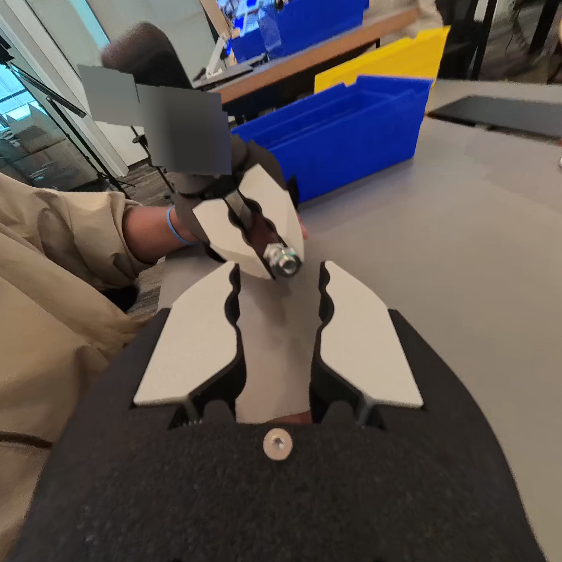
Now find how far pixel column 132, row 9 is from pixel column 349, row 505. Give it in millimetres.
5530 millimetres

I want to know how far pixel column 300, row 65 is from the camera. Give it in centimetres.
62.6 centimetres

